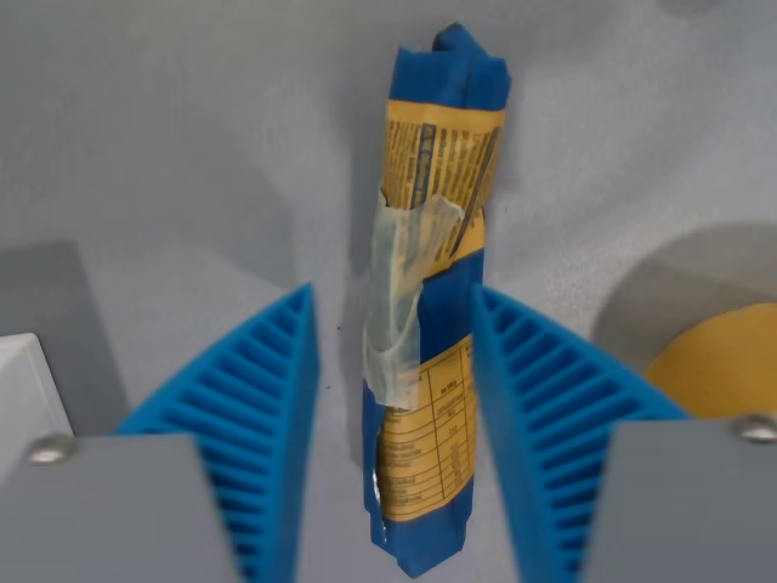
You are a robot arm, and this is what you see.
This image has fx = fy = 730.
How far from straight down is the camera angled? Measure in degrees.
Approximately 21 degrees.
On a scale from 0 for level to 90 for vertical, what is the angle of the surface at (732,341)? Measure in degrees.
Approximately 86 degrees.
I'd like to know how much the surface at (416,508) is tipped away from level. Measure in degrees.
Approximately 21 degrees.
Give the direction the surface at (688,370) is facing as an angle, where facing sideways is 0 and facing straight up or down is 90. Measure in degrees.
Approximately 3 degrees.
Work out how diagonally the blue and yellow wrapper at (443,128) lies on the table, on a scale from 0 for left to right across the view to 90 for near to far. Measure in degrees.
Approximately 89 degrees.
